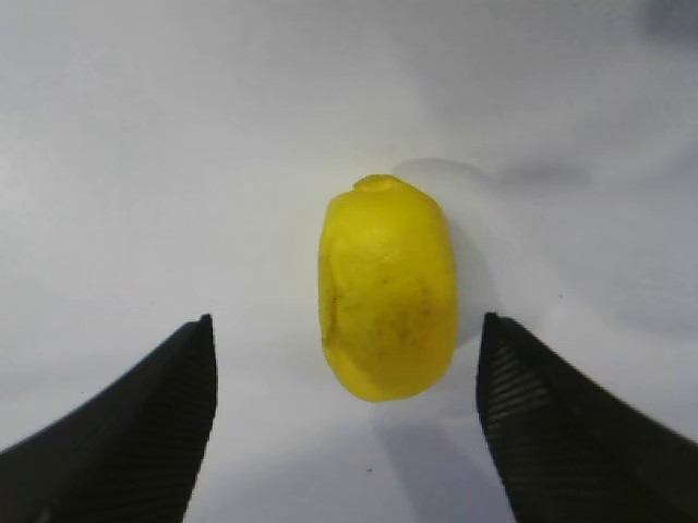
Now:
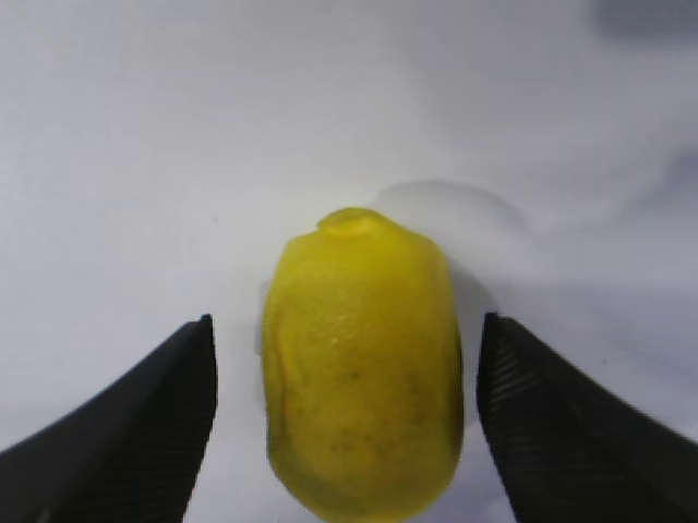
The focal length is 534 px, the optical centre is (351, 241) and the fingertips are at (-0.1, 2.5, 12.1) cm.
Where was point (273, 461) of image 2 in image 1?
[326, 350]
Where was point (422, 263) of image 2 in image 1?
[429, 208]
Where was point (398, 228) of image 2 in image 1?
[412, 187]
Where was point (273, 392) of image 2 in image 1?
[327, 294]
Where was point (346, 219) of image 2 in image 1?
[373, 181]
